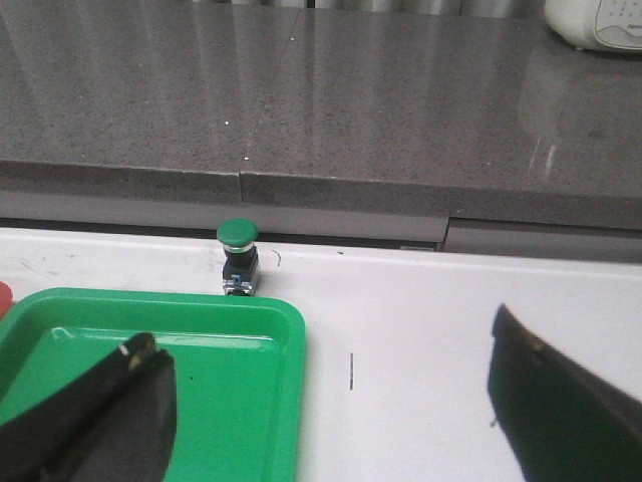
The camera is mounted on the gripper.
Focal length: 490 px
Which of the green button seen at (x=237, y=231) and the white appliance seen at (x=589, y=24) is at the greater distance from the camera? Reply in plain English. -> The white appliance, by depth.
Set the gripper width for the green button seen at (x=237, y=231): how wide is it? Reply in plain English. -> 3.7 centimeters wide.
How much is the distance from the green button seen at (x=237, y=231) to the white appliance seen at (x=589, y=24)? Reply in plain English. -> Straight line: 67.1 centimeters.
